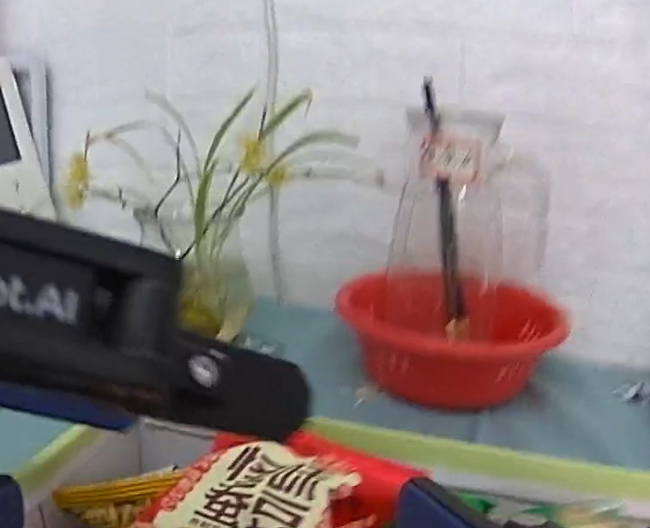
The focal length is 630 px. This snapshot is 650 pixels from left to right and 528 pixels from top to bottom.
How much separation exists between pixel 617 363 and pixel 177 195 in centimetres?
43.8

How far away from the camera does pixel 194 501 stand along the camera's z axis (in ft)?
0.677

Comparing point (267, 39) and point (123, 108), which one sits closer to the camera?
point (267, 39)

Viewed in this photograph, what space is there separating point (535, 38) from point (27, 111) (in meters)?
0.573

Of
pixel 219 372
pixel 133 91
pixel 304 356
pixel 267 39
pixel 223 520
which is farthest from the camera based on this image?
pixel 133 91

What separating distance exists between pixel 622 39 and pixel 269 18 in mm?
333

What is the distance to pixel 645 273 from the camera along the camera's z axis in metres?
0.534

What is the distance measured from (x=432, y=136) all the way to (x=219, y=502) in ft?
1.140

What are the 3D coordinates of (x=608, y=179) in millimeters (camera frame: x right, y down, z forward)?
(254, -79, 529)

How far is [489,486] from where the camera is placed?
9.93 inches

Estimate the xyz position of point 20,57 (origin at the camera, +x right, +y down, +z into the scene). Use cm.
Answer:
(-36.3, -26.4, 69.5)

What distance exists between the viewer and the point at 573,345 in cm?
57.3

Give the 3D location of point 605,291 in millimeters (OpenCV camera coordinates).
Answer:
(262, 19, 553)

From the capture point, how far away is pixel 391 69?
574 millimetres

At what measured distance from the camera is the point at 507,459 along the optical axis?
0.249m

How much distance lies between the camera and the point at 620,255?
0.540 meters

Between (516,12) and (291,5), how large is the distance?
213 millimetres

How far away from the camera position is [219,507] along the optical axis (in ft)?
0.676

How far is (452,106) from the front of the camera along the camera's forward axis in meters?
0.563

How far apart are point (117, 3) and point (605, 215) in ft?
1.800

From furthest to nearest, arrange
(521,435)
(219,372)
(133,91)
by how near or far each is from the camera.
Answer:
(133,91) > (521,435) > (219,372)

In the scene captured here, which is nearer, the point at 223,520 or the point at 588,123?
the point at 223,520

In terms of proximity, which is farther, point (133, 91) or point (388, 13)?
point (133, 91)
